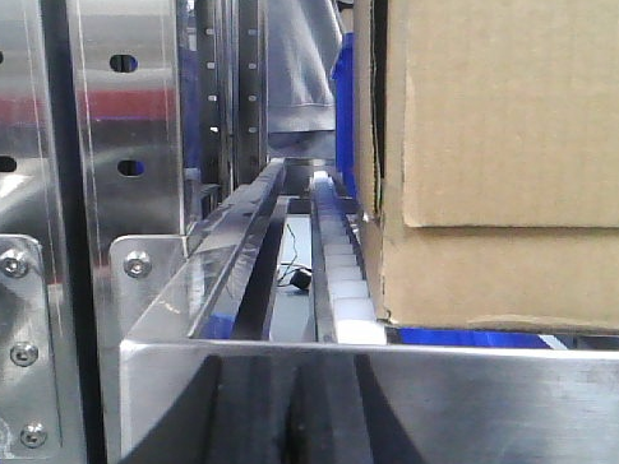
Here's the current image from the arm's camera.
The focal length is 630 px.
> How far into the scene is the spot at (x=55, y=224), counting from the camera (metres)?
around 0.295 metres
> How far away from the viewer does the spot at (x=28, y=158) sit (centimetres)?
around 28.3 centimetres
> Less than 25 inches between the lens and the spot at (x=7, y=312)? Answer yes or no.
yes
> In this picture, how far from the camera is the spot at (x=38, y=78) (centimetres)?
around 27.0 centimetres
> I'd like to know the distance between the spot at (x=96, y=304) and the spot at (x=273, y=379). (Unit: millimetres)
around 249 millimetres
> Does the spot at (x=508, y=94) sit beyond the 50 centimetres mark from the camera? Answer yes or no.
no
